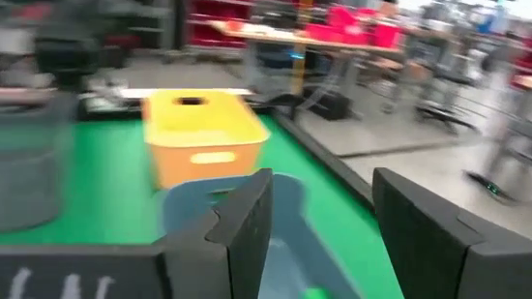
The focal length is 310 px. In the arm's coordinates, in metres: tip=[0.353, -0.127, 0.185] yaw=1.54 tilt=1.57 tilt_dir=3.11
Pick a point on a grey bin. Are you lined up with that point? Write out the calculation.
Grey bin: pixel (302, 268)
Where the gripper would land if it went straight down: below the picture
Offset right in the picture ≈ 0.023 m
Offset up in the picture ≈ 0.130 m
Picture right, in the arm's axes = (cos(yaw), sin(yaw)) = (cos(1.54), sin(1.54)) = (0.031, 1.000)
Picture up, in the arm's axes = (-sin(yaw), cos(yaw)) = (-1.000, 0.031)
Move = offset right × picture right + offset up × picture up = 0.023 × (0.031, 1.000) + 0.130 × (-1.000, 0.031) = (-0.129, 0.027) m
Target = tip + move = (0.353, -0.127) + (-0.129, 0.027) = (0.224, -0.100) m
Length of the move = √((-0.129)² + 0.027²) = 0.132 m
Lined up (within 0.02 m)? 0.132 ≥ 0.02, so no
